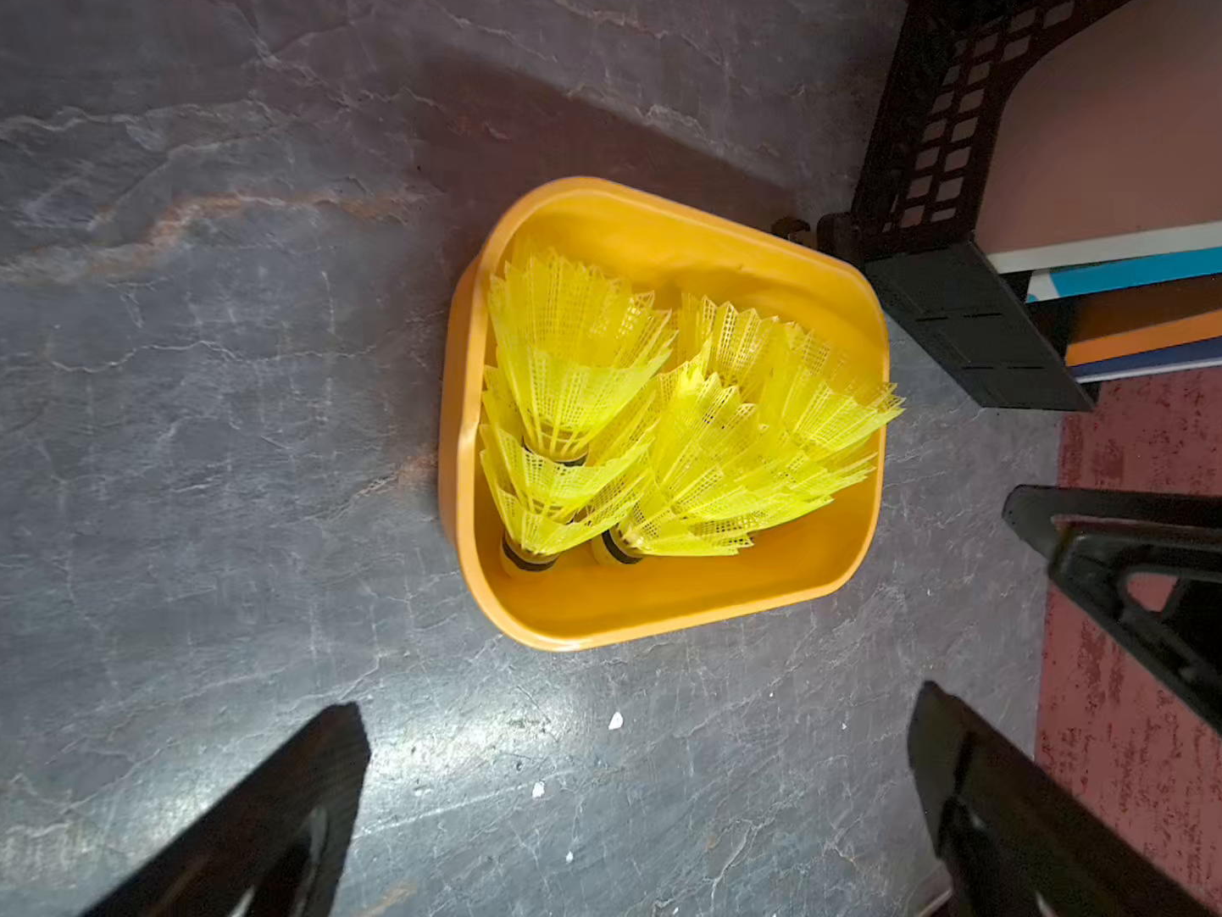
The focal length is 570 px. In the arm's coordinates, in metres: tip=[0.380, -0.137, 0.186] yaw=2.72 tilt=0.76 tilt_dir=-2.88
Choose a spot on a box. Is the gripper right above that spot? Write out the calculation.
Box: pixel (628, 626)
Where the gripper would land: (387, 530)
Gap right in the picture ≈ 0.075 m
Gap up in the picture ≈ -0.034 m
Picture right, in the arm's axes = (cos(yaw), sin(yaw)) = (cos(2.72), sin(2.72)) = (-0.912, 0.409)
Picture up, in the arm's axes = (-sin(yaw), cos(yaw)) = (-0.409, -0.912)
Move = gap right × picture right + gap up × picture up = 0.075 × (-0.912, 0.409) + (-0.034) × (-0.409, -0.912) = (-0.054, 0.062) m
Goal = tip + move = (0.380, -0.137) + (-0.054, 0.062) = (0.326, -0.075) m
Length of the move = √((-0.054)² + 0.062²) = 0.082 m
Lined up (within 0.02 m)? 0.082 ≥ 0.02, so no
